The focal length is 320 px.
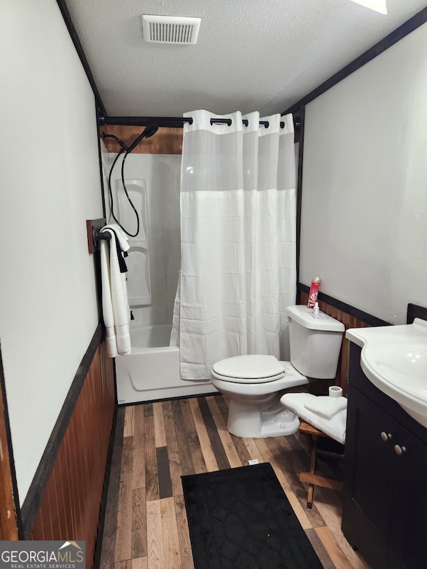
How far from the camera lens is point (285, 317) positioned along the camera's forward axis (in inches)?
97.7

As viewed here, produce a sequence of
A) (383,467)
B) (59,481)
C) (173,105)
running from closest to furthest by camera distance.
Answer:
(59,481), (383,467), (173,105)

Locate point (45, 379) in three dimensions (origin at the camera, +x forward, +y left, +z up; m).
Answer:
(0.85, 0.44, -0.25)

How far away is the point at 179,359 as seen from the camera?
247cm

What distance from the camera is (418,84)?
4.50 ft

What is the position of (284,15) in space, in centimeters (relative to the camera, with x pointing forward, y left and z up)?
(131, -29, 109)

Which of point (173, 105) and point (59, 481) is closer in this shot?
point (59, 481)

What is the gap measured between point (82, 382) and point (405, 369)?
117 centimetres

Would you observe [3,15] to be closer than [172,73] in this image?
Yes

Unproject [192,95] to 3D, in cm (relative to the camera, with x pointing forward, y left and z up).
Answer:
(216, 14, 126)

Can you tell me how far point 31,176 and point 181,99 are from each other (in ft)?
5.75

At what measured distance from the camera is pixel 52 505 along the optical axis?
852 mm

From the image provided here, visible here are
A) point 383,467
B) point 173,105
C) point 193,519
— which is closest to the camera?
point 383,467

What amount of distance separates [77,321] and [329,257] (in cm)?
154

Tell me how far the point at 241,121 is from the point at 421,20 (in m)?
1.07

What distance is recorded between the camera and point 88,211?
161 cm

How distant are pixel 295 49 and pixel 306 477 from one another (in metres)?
2.14

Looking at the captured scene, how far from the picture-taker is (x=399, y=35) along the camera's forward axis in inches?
55.9

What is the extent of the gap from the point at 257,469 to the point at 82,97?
2196 mm

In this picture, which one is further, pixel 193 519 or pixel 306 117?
pixel 306 117

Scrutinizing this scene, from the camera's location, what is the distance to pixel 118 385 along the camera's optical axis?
2463 millimetres

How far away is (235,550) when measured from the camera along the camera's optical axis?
4.60 ft

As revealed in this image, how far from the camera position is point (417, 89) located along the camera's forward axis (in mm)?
1376
